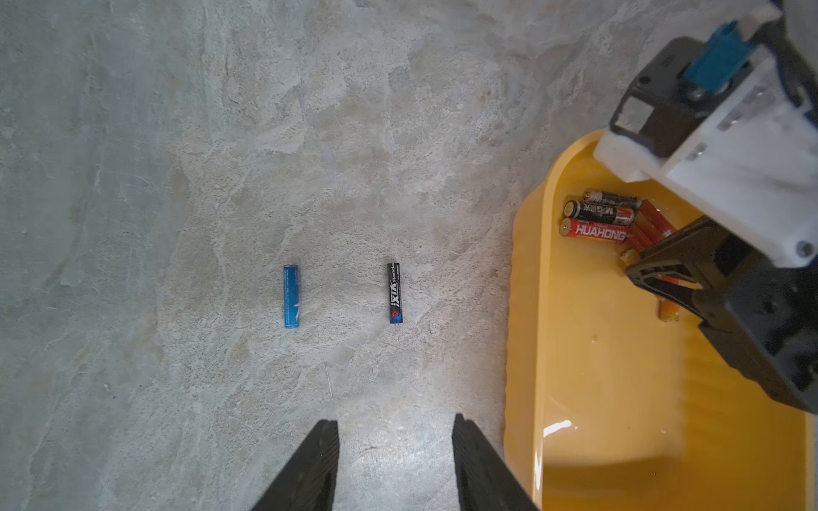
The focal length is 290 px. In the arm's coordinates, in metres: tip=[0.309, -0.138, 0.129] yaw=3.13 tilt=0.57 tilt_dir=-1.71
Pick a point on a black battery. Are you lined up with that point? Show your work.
Black battery: at (393, 268)
Spot straight below the gripper: (387, 353)
Offset right in the image ≈ 0.004 m
Offset up in the image ≈ 0.058 m
Image right, in the arm's axes = (cos(yaw), sin(yaw)) = (cos(3.13), sin(3.13)) = (-1.000, 0.012)
Image up, in the arm's axes = (-sin(yaw), cos(yaw)) = (-0.012, -1.000)
Move = offset right × image right + offset up × image up = 0.004 × (-1.000, 0.012) + 0.058 × (-0.012, -1.000) = (-0.005, -0.058) m
New position = tip + move = (0.309, -0.138) + (-0.005, -0.058) = (0.304, -0.196) m
Length of the move = √((-0.005)² + (-0.058)²) = 0.058 m
Lined up (within 0.02 m)? 0.058 ≥ 0.02, so no
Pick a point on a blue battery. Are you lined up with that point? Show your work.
Blue battery: at (291, 270)
Spot straight below the gripper: (387, 353)
Offset right in the image ≈ -0.068 m
Offset up in the image ≈ 0.057 m
Image right, in the arm's axes = (cos(yaw), sin(yaw)) = (cos(3.13), sin(3.13)) = (-1.000, 0.012)
Image up, in the arm's axes = (-sin(yaw), cos(yaw)) = (-0.012, -1.000)
Move = offset right × image right + offset up × image up = -0.068 × (-1.000, 0.012) + 0.057 × (-0.012, -1.000) = (0.067, -0.058) m
New position = tip + move = (0.309, -0.138) + (0.067, -0.058) = (0.376, -0.196) m
Length of the move = √(0.067² + (-0.058)²) = 0.089 m
Lined up (within 0.02 m)? 0.089 ≥ 0.02, so no
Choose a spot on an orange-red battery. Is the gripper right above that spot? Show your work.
Orange-red battery: at (572, 228)
Spot straight below the gripper: (387, 353)
Offset right in the image ≈ 0.140 m
Offset up in the image ≈ 0.087 m
Image right, in the arm's axes = (cos(yaw), sin(yaw)) = (cos(3.13), sin(3.13)) = (-1.000, 0.012)
Image up, in the arm's axes = (-sin(yaw), cos(yaw)) = (-0.012, -1.000)
Move = offset right × image right + offset up × image up = 0.140 × (-1.000, 0.012) + 0.087 × (-0.012, -1.000) = (-0.141, -0.085) m
New position = tip + move = (0.309, -0.138) + (-0.141, -0.085) = (0.168, -0.223) m
Length of the move = √((-0.141)² + (-0.085)²) = 0.165 m
Lined up (within 0.02 m)? 0.165 ≥ 0.02, so no
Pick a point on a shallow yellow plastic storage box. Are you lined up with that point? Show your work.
Shallow yellow plastic storage box: at (637, 426)
Spot straight below the gripper: (387, 353)
Offset right in the image ≈ 0.192 m
Offset up in the image ≈ -0.055 m
Image right, in the arm's axes = (cos(yaw), sin(yaw)) = (cos(3.13), sin(3.13)) = (-1.000, 0.012)
Image up, in the arm's axes = (-sin(yaw), cos(yaw)) = (-0.012, -1.000)
Move = offset right × image right + offset up × image up = 0.192 × (-1.000, 0.012) + (-0.055) × (-0.012, -1.000) = (-0.191, 0.057) m
New position = tip + move = (0.309, -0.138) + (-0.191, 0.057) = (0.118, -0.081) m
Length of the move = √((-0.191)² + 0.057²) = 0.199 m
Lined up (within 0.02 m)? 0.199 ≥ 0.02, so no
